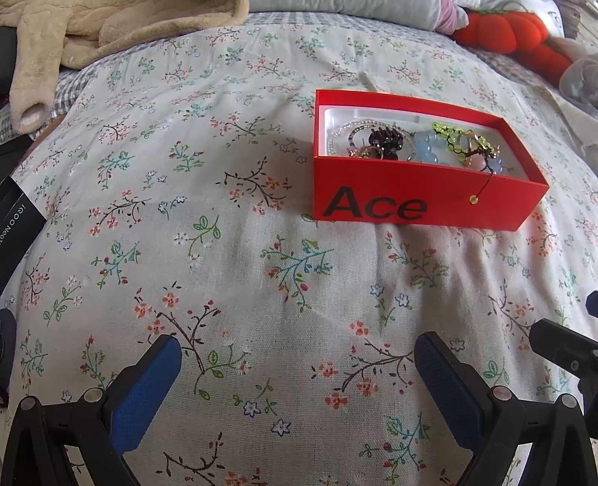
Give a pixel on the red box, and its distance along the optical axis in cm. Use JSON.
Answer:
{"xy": [422, 202], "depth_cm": 17.1}

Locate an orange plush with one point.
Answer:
[508, 29]

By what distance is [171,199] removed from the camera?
0.653 ft

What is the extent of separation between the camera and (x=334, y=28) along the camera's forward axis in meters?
0.365

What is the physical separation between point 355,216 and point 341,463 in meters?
0.158

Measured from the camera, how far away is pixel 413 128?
198 mm

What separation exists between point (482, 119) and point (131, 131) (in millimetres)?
375

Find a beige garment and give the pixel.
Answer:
[123, 29]

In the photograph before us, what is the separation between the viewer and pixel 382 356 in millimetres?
145

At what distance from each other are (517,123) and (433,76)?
17.1 cm

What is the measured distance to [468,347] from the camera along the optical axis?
0.132 meters

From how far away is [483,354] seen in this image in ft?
0.421

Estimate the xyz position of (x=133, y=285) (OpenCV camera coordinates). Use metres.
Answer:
(-0.113, 0.023, 0.161)

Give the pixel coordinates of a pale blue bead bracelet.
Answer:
(426, 146)

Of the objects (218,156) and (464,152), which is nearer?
(464,152)

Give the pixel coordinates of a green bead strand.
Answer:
(448, 135)

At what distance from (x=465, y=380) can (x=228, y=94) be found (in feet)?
1.185

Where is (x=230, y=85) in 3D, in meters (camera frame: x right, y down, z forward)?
(-0.097, -0.233, 0.325)

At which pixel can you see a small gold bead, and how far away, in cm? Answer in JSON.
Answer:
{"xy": [474, 199], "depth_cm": 15.8}

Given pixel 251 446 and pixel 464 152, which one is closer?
pixel 251 446

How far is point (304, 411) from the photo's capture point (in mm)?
126

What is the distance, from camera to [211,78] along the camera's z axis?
35.6cm

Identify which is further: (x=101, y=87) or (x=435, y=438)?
(x=101, y=87)
